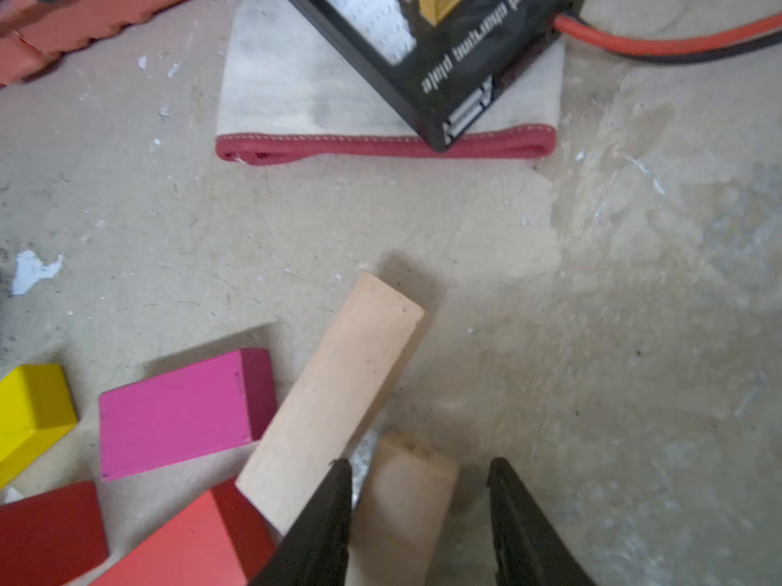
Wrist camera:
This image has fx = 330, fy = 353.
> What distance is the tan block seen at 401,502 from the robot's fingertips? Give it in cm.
0.7
